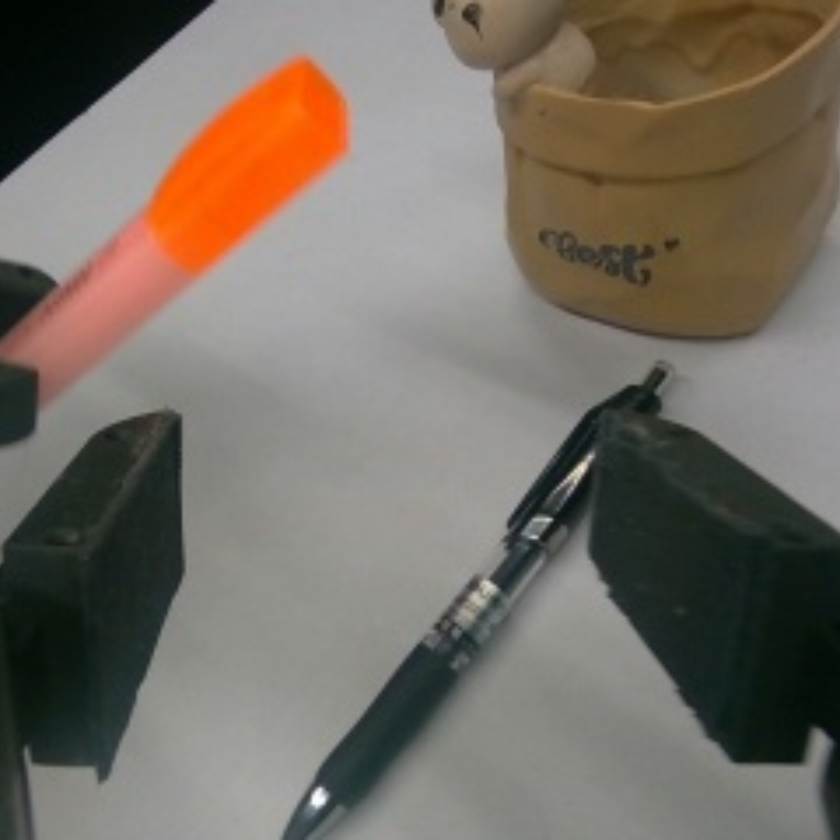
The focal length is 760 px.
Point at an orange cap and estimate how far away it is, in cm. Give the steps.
Position in the image: (274, 141)
Opposite edges: (158, 235), (336, 88)
Size in pixels = sqrt((336 - 158)**2 + (235 - 88)**2) = 231 px
Actual size ~ 4.3 cm
Depth = focal length * actual size / size in pixels = 760 * 4.3 / 231 = 14.1 cm
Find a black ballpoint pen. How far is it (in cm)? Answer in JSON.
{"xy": [540, 523], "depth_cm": 18.5}
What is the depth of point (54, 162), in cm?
46.8
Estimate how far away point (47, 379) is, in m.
0.17
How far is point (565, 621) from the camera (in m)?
0.18
